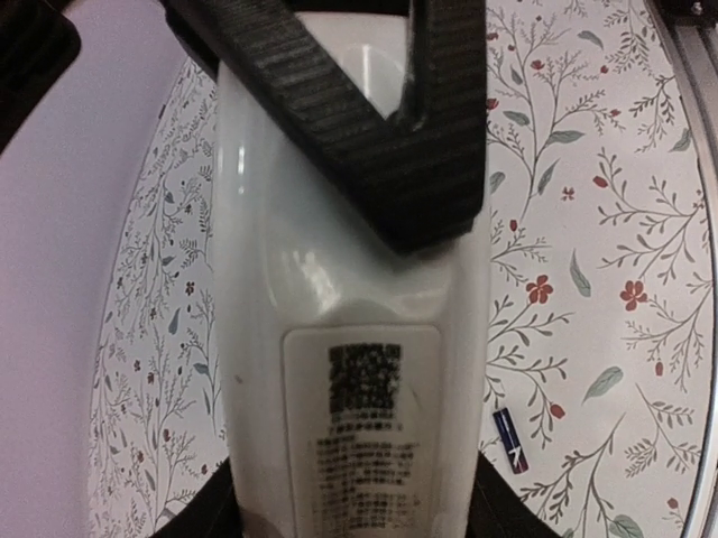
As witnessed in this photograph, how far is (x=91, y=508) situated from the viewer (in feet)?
1.421

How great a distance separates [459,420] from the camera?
0.061 metres

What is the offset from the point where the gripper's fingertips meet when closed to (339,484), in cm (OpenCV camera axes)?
(-0.3, -1.5, -3.4)

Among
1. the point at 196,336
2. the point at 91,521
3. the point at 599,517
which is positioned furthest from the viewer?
the point at 91,521

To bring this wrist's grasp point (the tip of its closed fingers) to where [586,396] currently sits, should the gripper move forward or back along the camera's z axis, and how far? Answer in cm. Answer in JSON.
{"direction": "forward", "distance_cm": 10.2}

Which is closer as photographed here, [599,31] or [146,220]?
[599,31]

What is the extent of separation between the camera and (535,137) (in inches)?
9.93

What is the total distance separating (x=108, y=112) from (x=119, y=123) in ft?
0.097

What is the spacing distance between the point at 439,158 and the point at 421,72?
1.2cm

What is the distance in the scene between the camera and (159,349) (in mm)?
407

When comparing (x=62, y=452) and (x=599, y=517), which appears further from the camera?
(x=62, y=452)

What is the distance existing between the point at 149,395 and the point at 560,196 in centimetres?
46.9

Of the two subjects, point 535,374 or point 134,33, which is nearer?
point 535,374

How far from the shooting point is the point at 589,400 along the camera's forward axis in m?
0.193

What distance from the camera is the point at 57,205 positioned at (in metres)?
0.464

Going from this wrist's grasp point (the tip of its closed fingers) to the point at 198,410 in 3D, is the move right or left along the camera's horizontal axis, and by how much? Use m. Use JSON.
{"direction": "left", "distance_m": 0.162}

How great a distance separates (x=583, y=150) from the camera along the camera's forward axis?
231 mm

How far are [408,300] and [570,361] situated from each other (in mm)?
200

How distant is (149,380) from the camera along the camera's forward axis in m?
0.405

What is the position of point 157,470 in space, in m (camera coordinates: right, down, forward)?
(-0.233, 0.243, 0.364)

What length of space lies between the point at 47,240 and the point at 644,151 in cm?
71.3

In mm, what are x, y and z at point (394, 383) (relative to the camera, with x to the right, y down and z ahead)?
(6, 19, 58)

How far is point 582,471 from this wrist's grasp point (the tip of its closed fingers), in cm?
18.0

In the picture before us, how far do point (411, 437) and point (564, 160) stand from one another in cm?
24.8

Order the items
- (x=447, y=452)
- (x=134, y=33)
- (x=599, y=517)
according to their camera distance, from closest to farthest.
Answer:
1. (x=447, y=452)
2. (x=599, y=517)
3. (x=134, y=33)

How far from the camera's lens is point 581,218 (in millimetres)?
223

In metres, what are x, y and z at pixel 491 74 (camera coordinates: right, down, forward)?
(0.115, -0.160, 0.284)
